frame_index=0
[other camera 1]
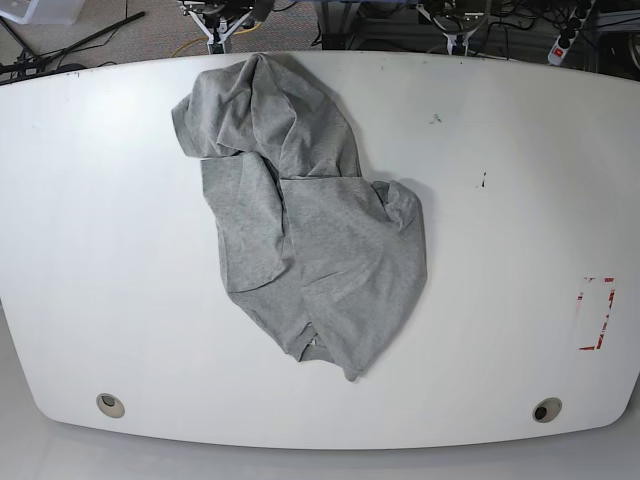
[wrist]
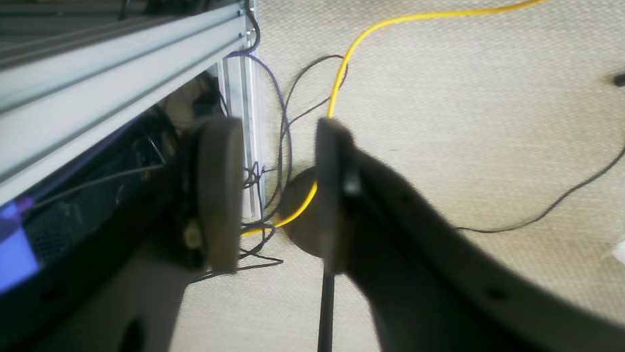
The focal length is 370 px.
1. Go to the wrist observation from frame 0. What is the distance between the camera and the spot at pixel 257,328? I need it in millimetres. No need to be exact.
1068 mm
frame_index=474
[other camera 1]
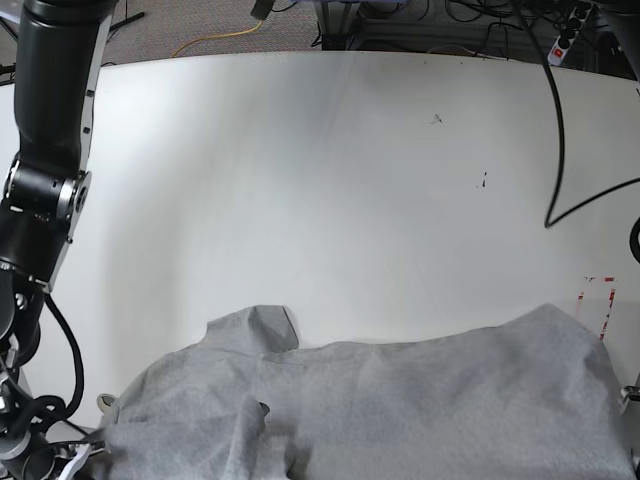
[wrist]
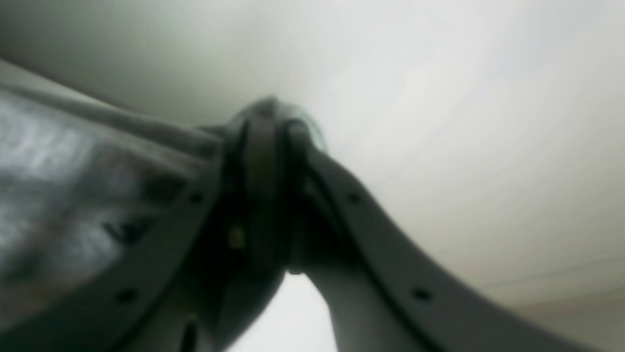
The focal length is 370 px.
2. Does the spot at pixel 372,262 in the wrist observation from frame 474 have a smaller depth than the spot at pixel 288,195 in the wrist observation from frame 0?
yes
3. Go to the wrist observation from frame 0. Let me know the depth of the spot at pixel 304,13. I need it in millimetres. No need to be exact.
648 mm
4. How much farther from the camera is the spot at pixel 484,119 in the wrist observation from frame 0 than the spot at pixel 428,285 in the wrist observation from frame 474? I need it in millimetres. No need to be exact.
650 mm
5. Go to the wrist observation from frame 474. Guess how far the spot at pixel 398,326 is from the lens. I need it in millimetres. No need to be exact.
59 mm
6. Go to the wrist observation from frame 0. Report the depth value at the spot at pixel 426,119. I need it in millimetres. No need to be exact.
722 mm
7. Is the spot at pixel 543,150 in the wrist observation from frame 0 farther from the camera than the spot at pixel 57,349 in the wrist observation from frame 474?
yes
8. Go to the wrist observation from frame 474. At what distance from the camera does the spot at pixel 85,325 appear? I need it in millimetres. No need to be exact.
49 mm
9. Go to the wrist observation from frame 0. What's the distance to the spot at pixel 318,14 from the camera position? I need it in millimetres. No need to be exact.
646 mm
